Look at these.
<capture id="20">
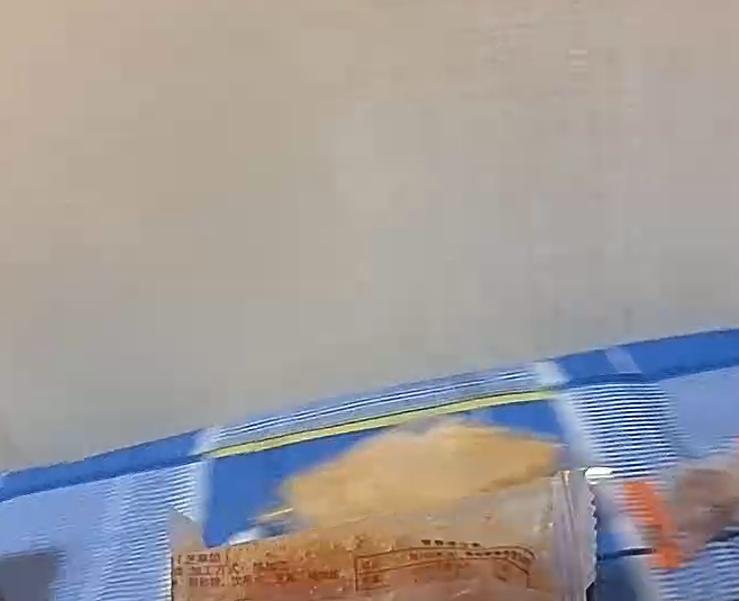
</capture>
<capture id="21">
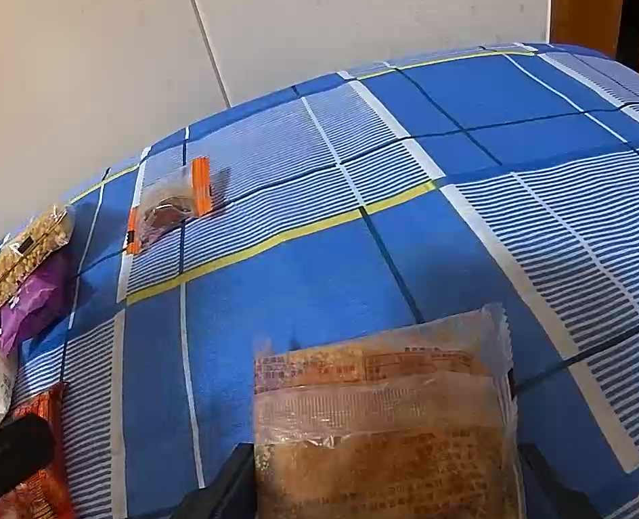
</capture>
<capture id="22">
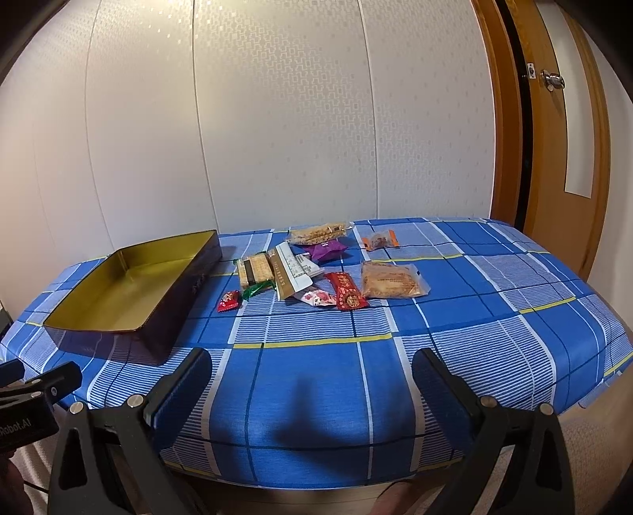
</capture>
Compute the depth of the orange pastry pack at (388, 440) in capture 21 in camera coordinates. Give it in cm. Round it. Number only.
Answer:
10
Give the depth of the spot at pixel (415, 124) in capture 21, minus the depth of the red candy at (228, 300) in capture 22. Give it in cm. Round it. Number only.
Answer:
-5
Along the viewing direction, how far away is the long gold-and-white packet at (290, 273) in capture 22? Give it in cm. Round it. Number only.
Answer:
31
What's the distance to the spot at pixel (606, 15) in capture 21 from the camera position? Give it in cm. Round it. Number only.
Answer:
37
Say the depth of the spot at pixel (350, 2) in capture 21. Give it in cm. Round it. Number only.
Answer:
33
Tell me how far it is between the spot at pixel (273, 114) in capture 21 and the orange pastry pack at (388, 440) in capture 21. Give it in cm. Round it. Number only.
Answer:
26
